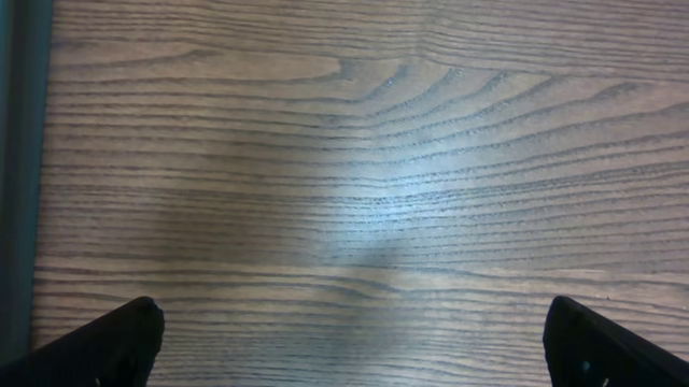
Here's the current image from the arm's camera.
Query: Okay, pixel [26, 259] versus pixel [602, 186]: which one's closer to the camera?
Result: pixel [26, 259]
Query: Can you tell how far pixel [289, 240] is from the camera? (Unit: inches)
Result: 7.9
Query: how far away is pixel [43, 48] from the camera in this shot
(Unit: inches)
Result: 7.6
